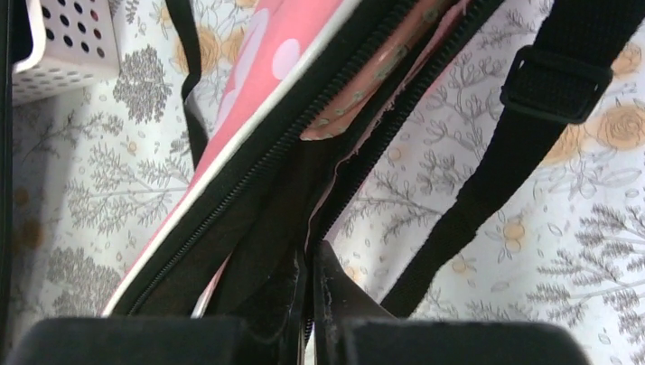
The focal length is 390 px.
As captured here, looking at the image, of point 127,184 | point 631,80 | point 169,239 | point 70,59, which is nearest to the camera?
point 169,239

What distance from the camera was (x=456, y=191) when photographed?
268 millimetres

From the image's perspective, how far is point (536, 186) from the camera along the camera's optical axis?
254 millimetres

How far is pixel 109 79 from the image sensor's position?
13.15 inches

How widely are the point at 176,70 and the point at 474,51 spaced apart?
0.227 m

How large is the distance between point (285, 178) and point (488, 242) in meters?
0.195

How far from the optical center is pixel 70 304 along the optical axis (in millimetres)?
368

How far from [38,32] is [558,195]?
1.157 ft

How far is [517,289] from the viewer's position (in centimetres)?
26.1

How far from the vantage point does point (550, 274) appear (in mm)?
255

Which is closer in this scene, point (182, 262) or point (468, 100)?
point (182, 262)

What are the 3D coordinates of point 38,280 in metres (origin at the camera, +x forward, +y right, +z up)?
(0.378, -0.286, -0.098)

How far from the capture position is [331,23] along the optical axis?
0.289ft

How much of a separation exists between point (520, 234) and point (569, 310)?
58mm

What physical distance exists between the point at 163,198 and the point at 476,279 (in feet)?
0.839

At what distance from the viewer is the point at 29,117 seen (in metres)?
0.366

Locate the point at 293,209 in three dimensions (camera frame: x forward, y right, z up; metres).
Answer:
(0.125, -0.009, -0.009)

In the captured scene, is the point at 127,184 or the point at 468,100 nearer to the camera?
the point at 468,100

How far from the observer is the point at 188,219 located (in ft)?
0.360

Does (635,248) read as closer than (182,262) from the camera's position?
No

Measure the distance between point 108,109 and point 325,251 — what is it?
29.9cm

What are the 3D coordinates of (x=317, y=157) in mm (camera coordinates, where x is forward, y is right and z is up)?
(117, -2, 7)

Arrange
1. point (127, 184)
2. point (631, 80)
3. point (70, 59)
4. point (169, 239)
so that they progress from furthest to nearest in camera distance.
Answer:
1. point (127, 184)
2. point (70, 59)
3. point (631, 80)
4. point (169, 239)
